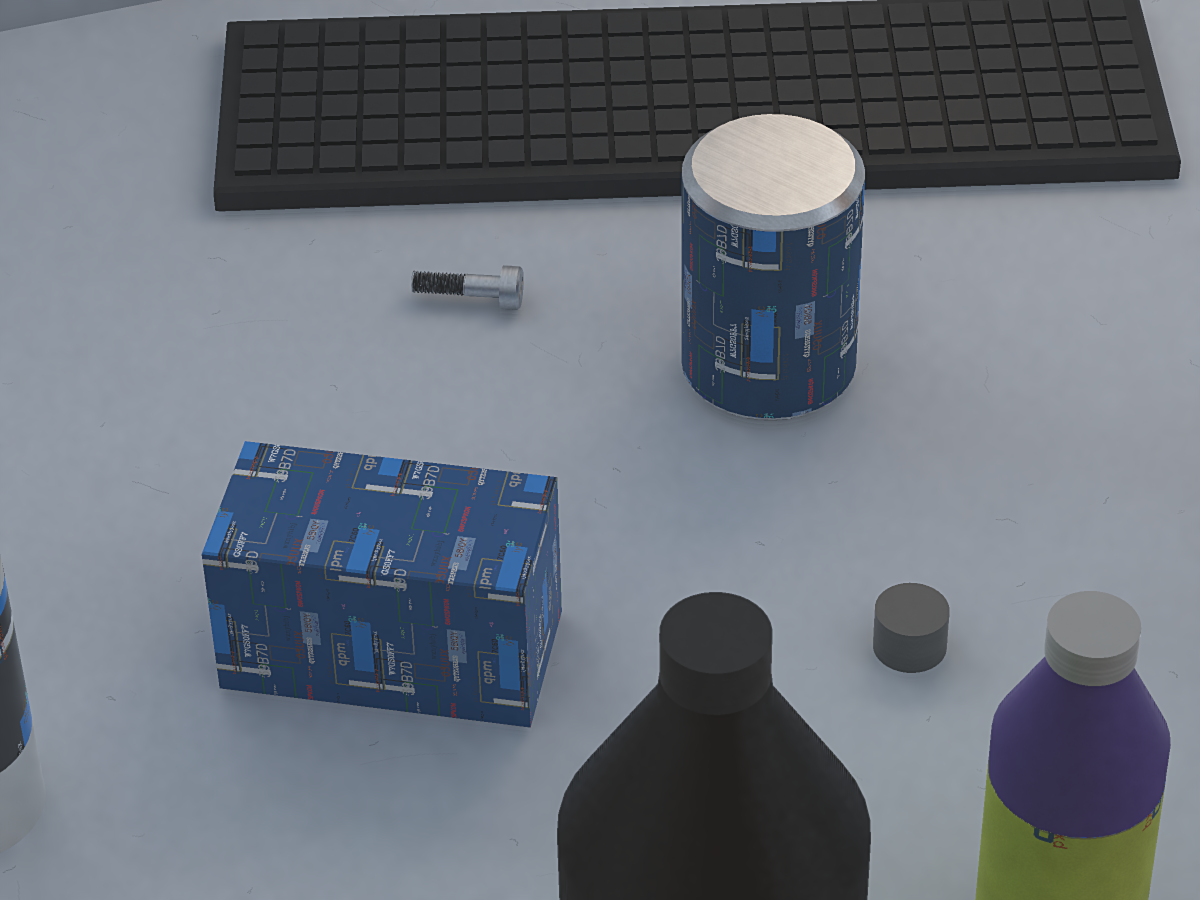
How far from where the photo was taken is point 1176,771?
1.27m

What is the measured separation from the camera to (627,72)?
1.57m

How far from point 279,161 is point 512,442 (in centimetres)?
20.1

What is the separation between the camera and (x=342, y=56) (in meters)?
1.58

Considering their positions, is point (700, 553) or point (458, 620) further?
point (700, 553)

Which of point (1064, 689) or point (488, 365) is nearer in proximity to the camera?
point (1064, 689)

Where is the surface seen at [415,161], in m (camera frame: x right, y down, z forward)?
(-0.083, -0.130, 1.521)

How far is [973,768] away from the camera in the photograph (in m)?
1.27

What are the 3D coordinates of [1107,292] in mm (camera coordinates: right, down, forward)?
(221, -68, 1473)

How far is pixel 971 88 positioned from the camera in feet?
5.10

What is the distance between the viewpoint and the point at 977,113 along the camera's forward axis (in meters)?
1.54

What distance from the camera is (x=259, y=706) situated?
1302 millimetres

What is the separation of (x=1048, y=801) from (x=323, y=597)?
30.1 cm

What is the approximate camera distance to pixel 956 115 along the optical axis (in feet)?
5.05

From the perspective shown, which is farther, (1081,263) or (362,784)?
(1081,263)

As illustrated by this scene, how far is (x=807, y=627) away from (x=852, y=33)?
37.2cm

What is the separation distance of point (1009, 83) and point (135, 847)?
568 mm
